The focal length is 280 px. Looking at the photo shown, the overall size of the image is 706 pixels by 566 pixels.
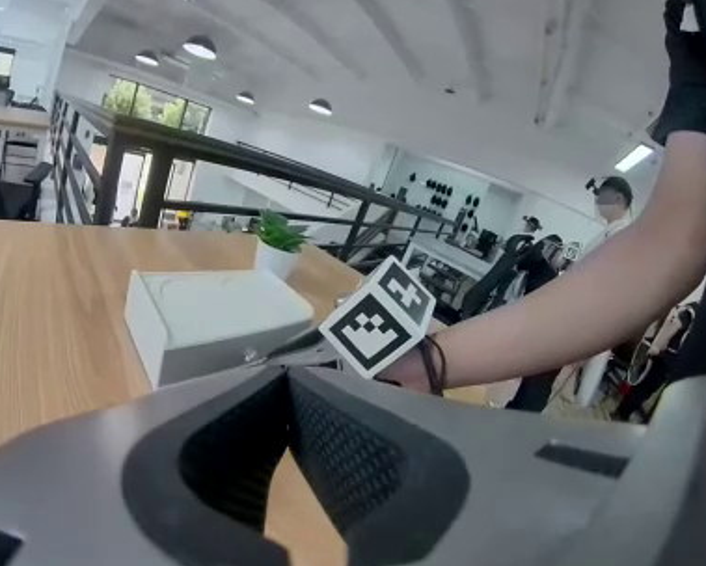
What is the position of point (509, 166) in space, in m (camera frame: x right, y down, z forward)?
(3.120, -2.108, 5.022)

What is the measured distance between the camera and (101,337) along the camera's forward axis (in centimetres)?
27.8

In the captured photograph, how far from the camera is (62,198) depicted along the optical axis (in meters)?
1.138

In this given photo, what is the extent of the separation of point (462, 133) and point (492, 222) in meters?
1.882

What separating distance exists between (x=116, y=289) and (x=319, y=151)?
610.1 cm

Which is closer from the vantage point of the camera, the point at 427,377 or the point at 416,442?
the point at 416,442

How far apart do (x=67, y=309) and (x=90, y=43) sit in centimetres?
698.4

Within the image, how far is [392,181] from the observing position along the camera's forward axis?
5900mm

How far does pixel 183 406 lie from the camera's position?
0.235ft

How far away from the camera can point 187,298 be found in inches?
13.23

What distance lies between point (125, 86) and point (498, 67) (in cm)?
724.4

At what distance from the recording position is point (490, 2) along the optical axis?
88.68 inches

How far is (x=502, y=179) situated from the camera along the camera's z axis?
511.4 cm

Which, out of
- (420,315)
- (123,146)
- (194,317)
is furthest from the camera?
(123,146)

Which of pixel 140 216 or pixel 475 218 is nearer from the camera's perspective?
pixel 140 216

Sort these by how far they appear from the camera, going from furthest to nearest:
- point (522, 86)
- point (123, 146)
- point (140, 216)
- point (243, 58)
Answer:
1. point (243, 58)
2. point (522, 86)
3. point (140, 216)
4. point (123, 146)

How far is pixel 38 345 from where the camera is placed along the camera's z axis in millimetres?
208

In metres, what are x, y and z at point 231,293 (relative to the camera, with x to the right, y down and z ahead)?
(-0.181, 0.020, 0.402)

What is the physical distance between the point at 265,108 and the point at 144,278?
665.5 cm

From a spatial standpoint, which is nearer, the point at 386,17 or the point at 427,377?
the point at 427,377

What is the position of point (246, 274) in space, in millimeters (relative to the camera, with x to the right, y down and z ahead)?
(-183, -11, 468)

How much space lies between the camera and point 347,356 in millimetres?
257

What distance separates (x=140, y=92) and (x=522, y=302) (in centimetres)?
716.4
